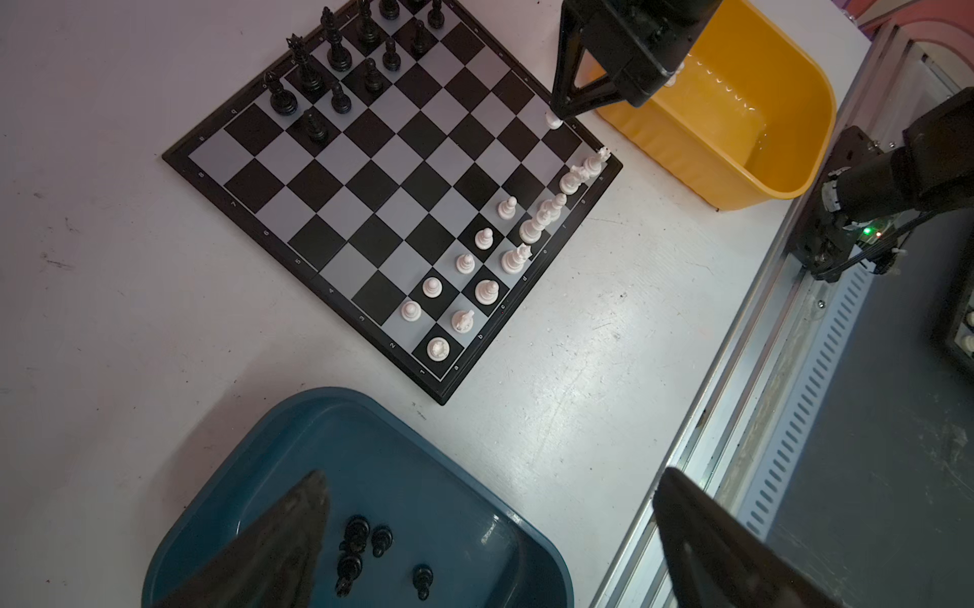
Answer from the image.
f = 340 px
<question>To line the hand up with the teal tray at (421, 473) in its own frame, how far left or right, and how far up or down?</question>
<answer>Go 5.2 cm left and 15.8 cm down.</answer>
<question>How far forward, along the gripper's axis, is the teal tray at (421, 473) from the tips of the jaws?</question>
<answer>12.9 cm in the pointing direction.</answer>
